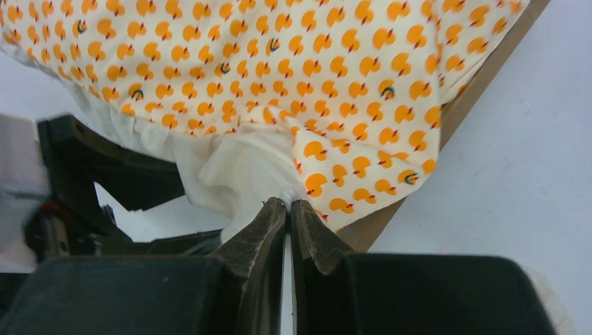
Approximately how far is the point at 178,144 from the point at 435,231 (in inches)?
13.40

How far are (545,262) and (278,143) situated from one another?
1.332 ft

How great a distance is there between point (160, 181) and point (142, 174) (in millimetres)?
17

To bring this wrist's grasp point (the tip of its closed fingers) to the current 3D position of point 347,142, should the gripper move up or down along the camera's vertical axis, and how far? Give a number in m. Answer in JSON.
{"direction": "up", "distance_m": 0.038}

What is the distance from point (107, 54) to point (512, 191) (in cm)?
49.9

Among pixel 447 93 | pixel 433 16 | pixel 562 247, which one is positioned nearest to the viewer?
pixel 433 16

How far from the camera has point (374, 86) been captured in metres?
0.251

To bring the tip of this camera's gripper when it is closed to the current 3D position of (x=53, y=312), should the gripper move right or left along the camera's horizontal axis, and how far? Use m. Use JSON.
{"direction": "left", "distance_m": 0.021}

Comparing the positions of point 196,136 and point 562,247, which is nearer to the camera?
point 196,136

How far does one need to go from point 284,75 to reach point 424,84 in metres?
0.119

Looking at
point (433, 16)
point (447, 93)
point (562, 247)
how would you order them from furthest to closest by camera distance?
point (562, 247)
point (447, 93)
point (433, 16)

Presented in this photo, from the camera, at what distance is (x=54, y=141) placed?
168 mm

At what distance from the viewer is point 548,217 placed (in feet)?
1.299

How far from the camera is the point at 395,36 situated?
0.230 metres

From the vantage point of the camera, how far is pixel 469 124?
0.406 meters

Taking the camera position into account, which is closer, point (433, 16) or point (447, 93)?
point (433, 16)

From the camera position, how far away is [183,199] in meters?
0.428

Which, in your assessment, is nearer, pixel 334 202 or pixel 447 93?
pixel 334 202

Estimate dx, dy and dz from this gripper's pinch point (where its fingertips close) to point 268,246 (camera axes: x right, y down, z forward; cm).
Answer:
(-0.4, 0.5, -6.2)

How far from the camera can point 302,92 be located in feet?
0.902

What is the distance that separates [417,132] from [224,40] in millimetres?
193

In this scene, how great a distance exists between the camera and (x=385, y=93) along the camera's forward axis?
9.85 inches

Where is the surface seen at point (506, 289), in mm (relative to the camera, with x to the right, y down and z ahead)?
(22, 13, 31)

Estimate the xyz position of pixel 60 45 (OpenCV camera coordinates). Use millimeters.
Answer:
(-217, -113, 278)

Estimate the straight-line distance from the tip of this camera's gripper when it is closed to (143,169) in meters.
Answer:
0.125

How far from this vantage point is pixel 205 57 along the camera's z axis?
287 millimetres

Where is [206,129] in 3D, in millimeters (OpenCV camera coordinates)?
(-84, -36, 292)
